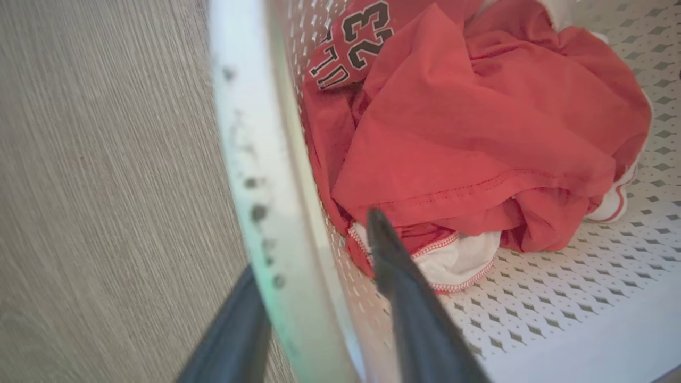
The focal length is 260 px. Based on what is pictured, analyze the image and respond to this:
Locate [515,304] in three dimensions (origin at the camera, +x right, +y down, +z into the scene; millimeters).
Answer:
(111, 77, 161)

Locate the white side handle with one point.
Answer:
(249, 160)

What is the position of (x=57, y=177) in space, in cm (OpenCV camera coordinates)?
(-20.6, -0.4, 18.1)

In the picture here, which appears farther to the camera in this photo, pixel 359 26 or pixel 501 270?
pixel 501 270

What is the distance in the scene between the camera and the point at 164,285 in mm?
203

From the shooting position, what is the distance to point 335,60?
0.15 metres

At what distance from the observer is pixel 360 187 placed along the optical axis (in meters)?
0.15

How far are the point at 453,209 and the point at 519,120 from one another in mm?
57

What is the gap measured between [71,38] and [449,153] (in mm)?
270

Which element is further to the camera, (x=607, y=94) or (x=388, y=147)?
(x=607, y=94)

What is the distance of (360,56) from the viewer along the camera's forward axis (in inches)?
6.01

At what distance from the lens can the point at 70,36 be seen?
0.577 feet

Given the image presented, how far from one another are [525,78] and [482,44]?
0.123 ft

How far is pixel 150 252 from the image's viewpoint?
0.20m

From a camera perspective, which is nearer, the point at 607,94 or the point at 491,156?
the point at 491,156

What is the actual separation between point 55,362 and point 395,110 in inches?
12.77

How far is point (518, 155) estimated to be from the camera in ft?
0.45

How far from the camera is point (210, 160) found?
0.657 ft
